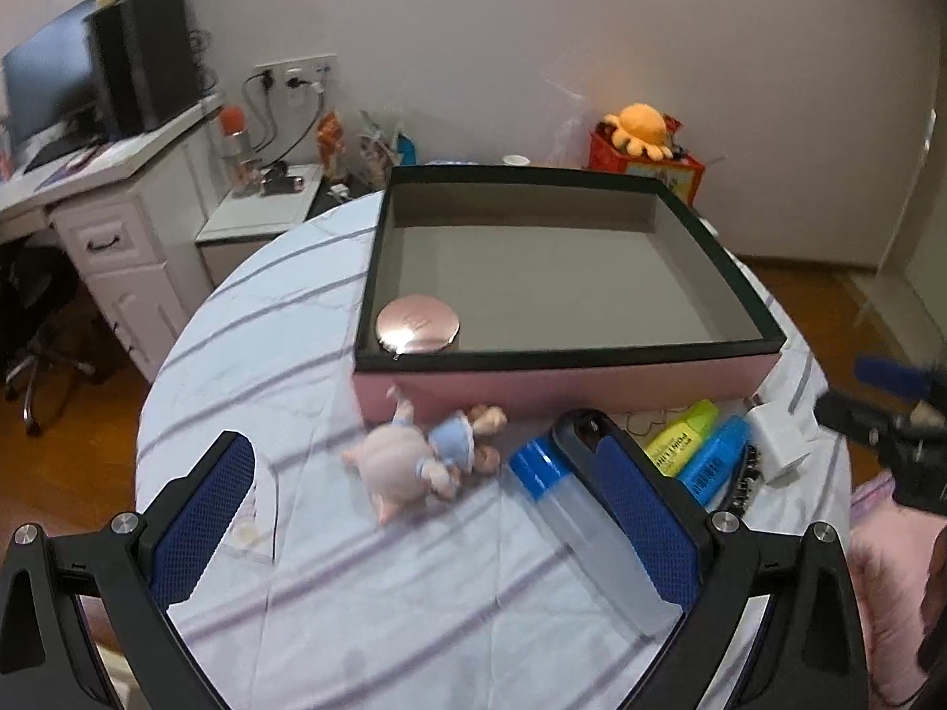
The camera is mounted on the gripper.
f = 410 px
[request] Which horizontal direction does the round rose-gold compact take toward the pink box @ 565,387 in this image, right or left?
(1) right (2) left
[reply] (1) right
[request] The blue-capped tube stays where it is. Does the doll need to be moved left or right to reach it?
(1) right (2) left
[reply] (1) right
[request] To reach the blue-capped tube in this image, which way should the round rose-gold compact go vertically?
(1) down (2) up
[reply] (1) down
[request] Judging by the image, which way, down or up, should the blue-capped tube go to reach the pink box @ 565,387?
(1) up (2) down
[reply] (1) up
